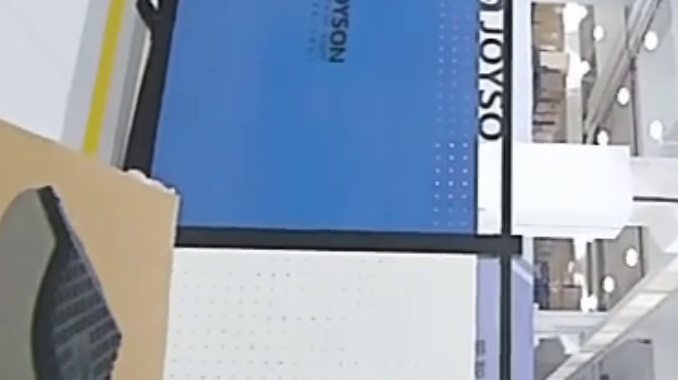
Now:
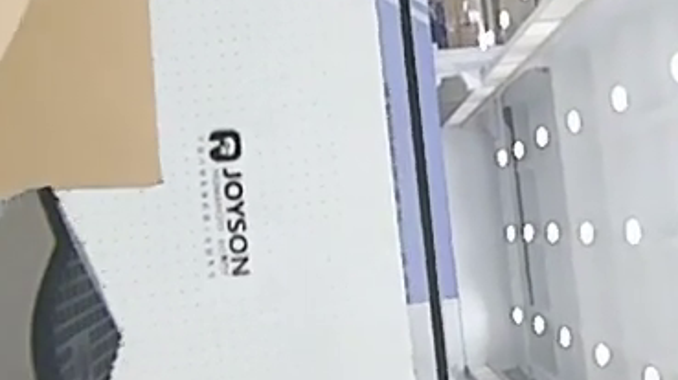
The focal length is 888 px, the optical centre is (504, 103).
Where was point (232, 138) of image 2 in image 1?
out of view
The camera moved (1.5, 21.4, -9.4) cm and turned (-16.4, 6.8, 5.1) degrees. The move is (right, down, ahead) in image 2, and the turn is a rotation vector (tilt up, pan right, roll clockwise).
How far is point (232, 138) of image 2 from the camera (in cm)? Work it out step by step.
Same point in image 1: out of view, so can't triangulate
Depth ≈ 243.1 cm
